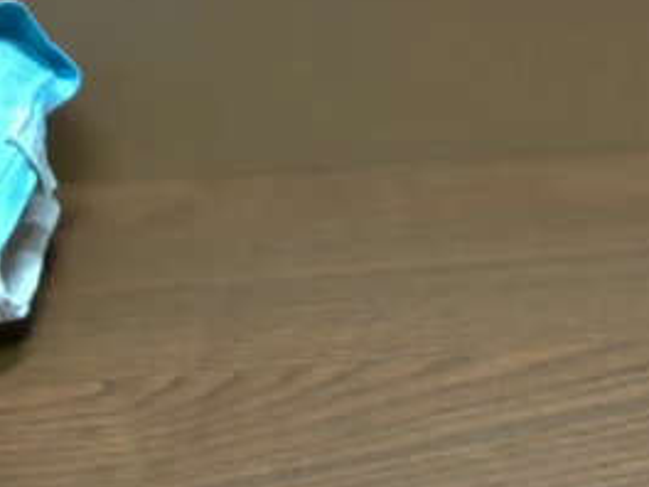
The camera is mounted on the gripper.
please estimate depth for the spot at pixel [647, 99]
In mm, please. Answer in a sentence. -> From where the picture was taken, the spot at pixel [647, 99] is about 616 mm away.
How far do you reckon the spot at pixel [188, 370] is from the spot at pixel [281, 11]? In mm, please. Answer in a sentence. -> The vector from the spot at pixel [188, 370] to the spot at pixel [281, 11] has a length of 273 mm.
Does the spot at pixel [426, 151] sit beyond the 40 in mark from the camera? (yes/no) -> No.
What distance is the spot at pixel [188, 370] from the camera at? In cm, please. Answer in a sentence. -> Along the camera's viewing axis, the spot at pixel [188, 370] is 40.5 cm out.
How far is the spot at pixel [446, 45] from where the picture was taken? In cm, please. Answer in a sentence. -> The camera is separated from the spot at pixel [446, 45] by 58.0 cm.
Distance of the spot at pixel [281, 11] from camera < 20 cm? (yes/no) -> No.
